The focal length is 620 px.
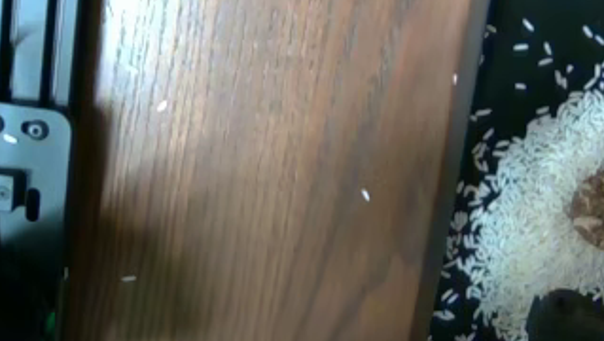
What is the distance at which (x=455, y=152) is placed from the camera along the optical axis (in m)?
0.298

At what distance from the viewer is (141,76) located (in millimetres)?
279

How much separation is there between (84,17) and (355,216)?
0.521ft

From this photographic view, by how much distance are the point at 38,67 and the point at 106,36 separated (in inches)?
1.36

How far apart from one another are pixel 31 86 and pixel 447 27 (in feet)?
0.623

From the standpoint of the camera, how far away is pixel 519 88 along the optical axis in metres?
0.294

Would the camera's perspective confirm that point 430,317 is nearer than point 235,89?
No

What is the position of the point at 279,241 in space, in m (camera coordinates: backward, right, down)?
(-0.309, -0.012, 0.034)

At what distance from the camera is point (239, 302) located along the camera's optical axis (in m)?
0.316

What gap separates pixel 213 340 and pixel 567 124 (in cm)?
20.3

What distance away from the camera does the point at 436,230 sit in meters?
0.312

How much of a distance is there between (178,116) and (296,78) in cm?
5.8

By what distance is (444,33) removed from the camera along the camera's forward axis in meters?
0.287

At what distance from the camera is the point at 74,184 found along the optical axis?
0.268 meters

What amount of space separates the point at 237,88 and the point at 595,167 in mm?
174

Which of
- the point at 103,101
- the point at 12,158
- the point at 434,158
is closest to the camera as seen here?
the point at 12,158

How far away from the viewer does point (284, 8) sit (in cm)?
27.7

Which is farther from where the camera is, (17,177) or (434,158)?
(434,158)

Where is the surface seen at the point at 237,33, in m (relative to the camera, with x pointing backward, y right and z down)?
(-0.278, -0.030, -0.063)

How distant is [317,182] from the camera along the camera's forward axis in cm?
30.2

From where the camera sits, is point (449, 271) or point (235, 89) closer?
point (235, 89)

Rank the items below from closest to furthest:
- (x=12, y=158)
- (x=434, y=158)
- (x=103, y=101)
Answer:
(x=12, y=158) → (x=103, y=101) → (x=434, y=158)

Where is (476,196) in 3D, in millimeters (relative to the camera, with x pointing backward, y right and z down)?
(-307, 82, 11)
